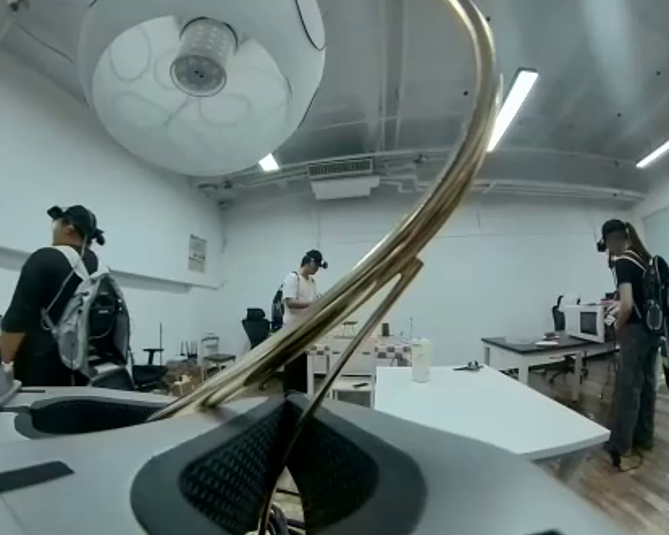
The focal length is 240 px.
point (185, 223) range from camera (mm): 2962
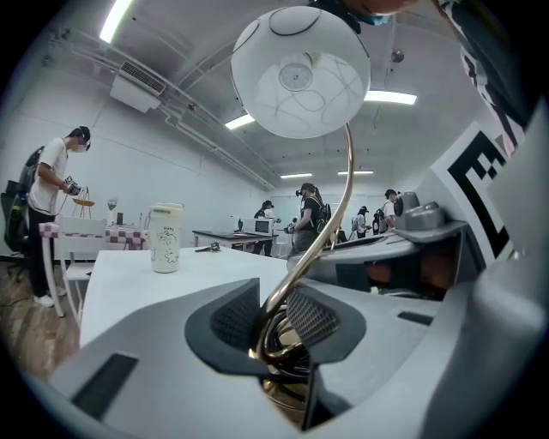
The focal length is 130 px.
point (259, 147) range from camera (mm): 4205
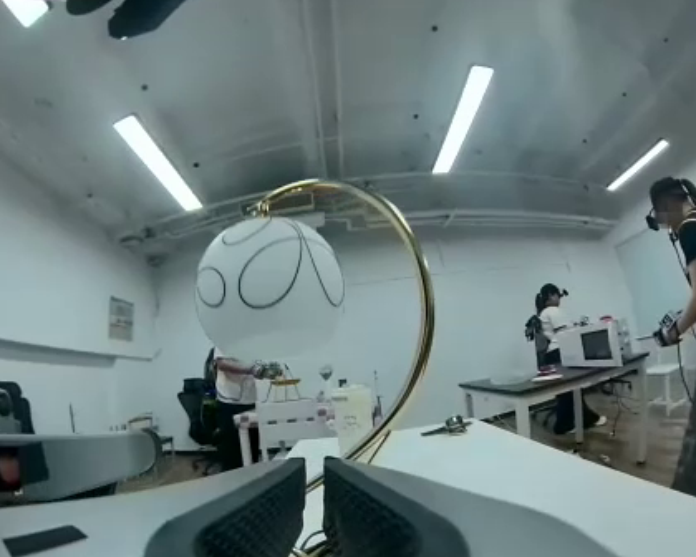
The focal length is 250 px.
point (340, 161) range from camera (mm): 2908
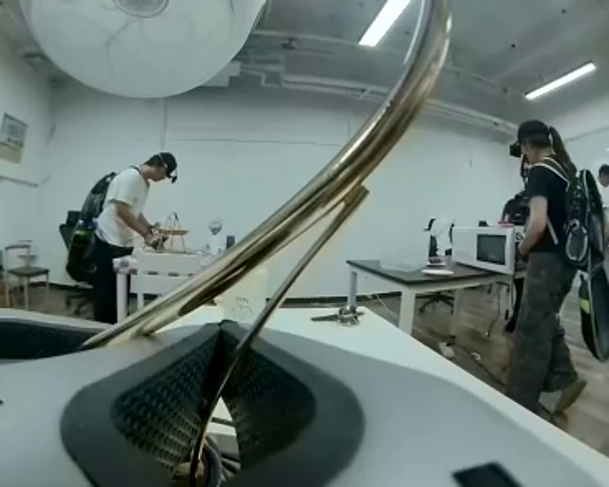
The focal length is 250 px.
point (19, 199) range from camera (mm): 1642
